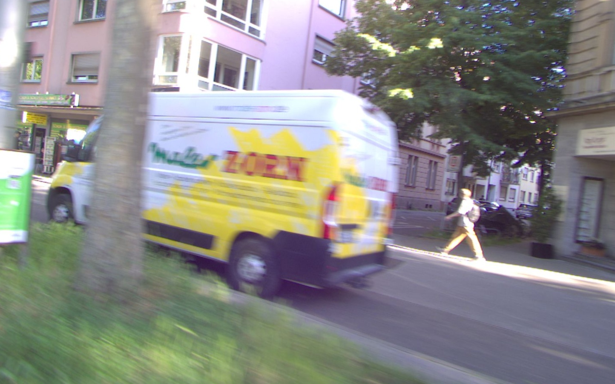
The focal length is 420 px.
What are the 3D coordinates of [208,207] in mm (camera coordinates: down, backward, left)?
(183, -5235, 1254)

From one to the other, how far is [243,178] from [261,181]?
269 mm

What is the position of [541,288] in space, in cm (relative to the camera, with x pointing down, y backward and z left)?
(182, -866, -461)

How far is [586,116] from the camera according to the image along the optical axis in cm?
1232

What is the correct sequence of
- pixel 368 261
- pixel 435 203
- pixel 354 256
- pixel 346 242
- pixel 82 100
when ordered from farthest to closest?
pixel 435 203 > pixel 82 100 > pixel 368 261 > pixel 354 256 > pixel 346 242

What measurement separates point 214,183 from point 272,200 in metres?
0.90

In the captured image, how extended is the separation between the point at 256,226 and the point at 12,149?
2.57m

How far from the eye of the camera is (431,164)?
34.1 m

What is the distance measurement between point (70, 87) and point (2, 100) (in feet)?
60.0

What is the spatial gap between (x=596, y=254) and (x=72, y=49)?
73.2ft

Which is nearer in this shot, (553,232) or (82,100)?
(553,232)

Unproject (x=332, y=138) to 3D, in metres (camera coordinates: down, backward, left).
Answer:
(-0.55, -4.52, -0.26)

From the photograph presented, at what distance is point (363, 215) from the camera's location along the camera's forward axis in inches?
203

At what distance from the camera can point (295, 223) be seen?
183 inches

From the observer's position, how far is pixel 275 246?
15.5 feet

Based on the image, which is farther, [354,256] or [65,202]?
[65,202]

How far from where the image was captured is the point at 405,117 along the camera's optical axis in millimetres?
15728

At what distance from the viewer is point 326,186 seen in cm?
449

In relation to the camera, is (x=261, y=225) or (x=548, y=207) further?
(x=548, y=207)

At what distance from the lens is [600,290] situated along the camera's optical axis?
30.0ft

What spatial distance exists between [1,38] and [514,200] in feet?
181

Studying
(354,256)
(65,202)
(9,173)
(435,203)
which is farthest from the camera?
(435,203)

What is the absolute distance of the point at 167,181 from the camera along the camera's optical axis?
5.62 meters
